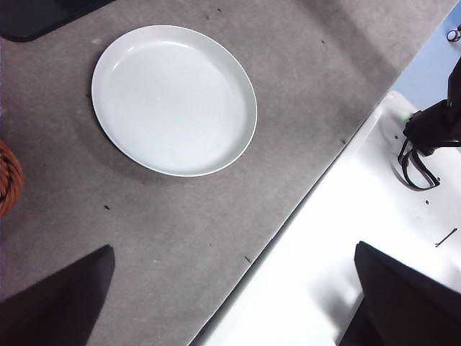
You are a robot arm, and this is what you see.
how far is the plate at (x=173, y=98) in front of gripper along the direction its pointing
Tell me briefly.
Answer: The plate: 11.2 in.
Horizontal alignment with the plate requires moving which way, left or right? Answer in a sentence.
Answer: It's left for the plate.
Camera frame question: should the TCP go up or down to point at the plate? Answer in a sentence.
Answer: Go up.
